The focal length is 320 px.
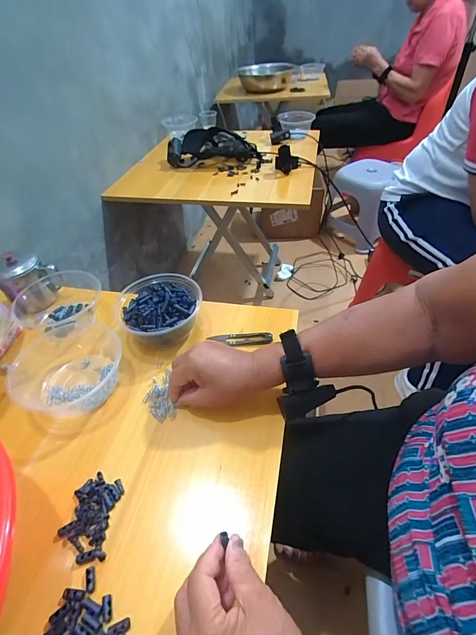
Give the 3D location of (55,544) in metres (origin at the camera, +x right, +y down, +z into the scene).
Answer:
(-0.188, 0.233, 0.332)

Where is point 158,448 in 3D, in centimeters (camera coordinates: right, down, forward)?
(-9.7, 15.9, 39.2)

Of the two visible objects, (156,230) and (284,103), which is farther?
(284,103)

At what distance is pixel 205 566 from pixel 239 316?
33.8 cm

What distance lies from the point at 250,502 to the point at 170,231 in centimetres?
116.1

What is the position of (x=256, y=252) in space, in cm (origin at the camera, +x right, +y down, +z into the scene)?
(8.1, -29.0, 143.5)

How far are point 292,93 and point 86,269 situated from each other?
1145 mm

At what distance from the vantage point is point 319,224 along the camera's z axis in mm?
1443

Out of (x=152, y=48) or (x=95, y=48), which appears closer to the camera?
(x=95, y=48)

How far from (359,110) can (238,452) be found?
1.485 meters

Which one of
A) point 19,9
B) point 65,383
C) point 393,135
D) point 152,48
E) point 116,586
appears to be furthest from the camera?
point 393,135

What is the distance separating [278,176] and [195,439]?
763 mm

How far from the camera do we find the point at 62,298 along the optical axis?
590 millimetres

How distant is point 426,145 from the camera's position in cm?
75.8

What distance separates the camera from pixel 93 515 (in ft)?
1.131

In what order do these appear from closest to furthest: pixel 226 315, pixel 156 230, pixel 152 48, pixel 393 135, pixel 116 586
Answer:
pixel 116 586 → pixel 226 315 → pixel 152 48 → pixel 156 230 → pixel 393 135

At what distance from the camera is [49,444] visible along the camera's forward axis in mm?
408

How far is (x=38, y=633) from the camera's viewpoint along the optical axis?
0.286m

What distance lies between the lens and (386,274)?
3.299 ft

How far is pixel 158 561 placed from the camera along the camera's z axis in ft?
1.052

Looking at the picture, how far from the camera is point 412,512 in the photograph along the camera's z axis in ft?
0.920

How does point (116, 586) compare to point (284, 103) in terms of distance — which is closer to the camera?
point (116, 586)

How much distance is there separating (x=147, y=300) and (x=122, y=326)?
0.178 feet
